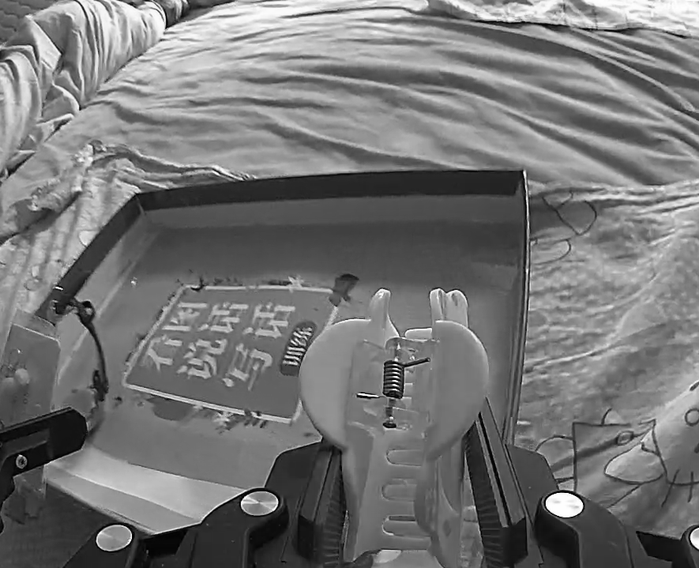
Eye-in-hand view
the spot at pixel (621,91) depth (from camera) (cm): 35.5
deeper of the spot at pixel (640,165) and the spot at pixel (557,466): spot at pixel (640,165)
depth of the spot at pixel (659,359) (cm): 18.1
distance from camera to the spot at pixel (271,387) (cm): 23.7
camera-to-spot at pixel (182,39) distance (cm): 98.7
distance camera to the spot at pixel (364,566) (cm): 16.4
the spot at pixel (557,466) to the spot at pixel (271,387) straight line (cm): 14.0
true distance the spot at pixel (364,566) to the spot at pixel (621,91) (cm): 41.2
